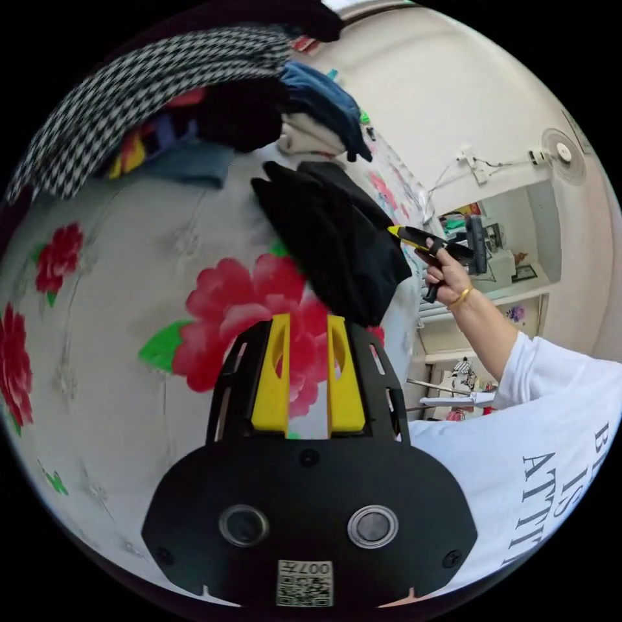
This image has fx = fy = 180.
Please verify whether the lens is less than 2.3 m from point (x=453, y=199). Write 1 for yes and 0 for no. 1
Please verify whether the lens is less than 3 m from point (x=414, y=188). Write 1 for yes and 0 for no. 1
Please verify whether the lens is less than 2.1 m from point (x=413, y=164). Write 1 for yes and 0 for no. 1
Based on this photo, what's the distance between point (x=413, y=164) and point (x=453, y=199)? Around 515 mm.
